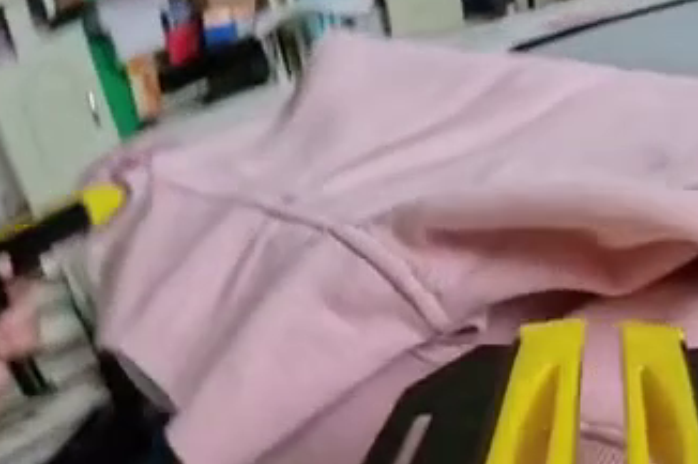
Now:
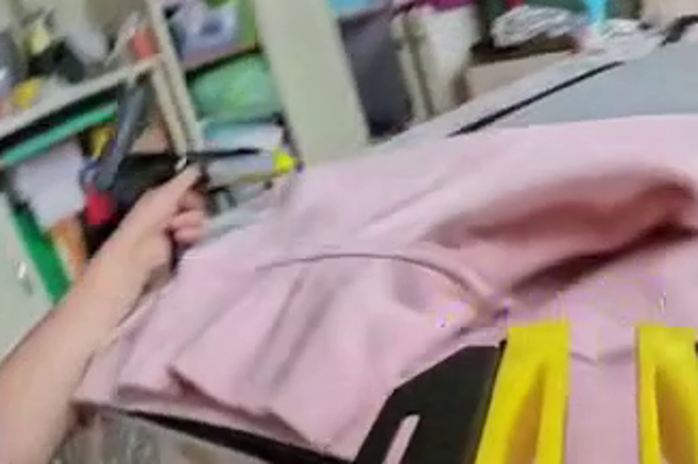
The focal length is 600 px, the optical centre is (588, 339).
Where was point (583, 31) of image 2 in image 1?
out of view
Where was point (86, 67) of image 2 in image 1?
out of view
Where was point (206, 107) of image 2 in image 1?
out of view
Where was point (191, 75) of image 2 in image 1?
out of view
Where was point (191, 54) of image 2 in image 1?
out of view
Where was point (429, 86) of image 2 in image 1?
out of view
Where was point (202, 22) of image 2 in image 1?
out of view
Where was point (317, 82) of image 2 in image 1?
out of view
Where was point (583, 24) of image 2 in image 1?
out of view
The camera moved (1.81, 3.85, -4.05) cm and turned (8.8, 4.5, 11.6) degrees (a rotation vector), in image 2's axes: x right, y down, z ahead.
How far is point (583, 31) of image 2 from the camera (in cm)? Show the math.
Same point in image 1: out of view, so can't triangulate
Depth: about 259.2 cm
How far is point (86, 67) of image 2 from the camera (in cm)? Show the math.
Same point in image 1: out of view, so can't triangulate
Depth: about 237.6 cm
